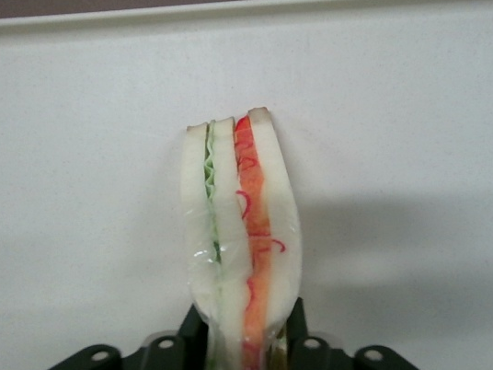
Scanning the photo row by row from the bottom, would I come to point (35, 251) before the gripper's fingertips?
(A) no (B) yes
A
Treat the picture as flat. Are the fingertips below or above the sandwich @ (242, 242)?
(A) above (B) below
B
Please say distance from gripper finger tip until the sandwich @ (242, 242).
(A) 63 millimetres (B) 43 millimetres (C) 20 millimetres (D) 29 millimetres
B
